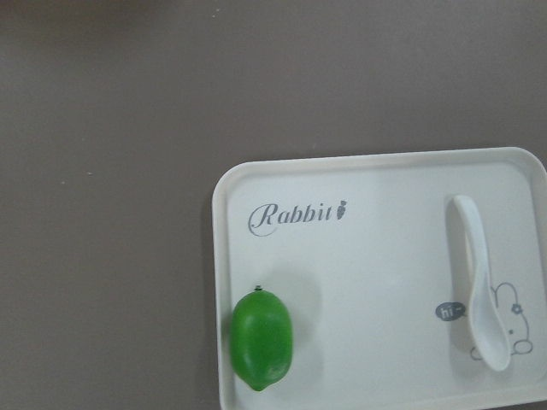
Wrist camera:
Query: Can you tell if pixel [126, 370] is closer to the camera than pixel [379, 103]? (yes/no)
Result: yes
Query: I'm wondering how far pixel [379, 103] is from pixel [241, 96]. Measure in m.
Result: Approximately 0.128 meters.
Query: Please give distance of pixel [314, 114] from pixel [57, 152]. Measure in m.
Result: Looks like 0.223 meters.
Query: What is the distance between the camera and pixel [38, 167]? Measure in m.
Result: Somewhere near 0.328 meters.
Query: pixel [314, 114] further than 0.2 meters from cam
(yes/no)
Result: yes
Query: Can you tell how far pixel [168, 239] is from the camera? Measure in m.
Result: Looks like 0.333 meters.
Query: Say the depth of pixel [241, 96]. Measure in m.
Result: Pixel [241, 96] sits about 0.354 meters away.
